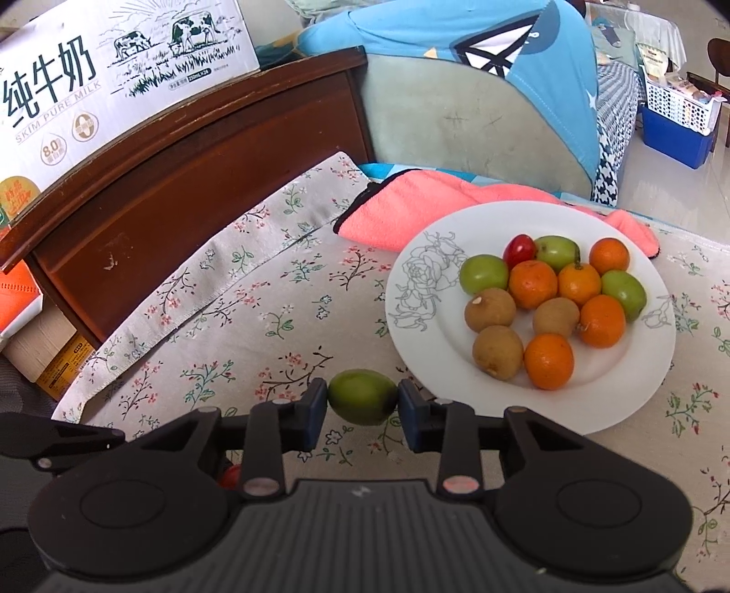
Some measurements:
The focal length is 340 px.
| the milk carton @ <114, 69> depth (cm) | 22 |
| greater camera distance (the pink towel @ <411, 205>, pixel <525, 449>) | pink towel @ <411, 205> |
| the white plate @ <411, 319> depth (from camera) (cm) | 21 |
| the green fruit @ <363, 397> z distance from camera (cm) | 13 |
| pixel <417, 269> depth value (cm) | 24 |
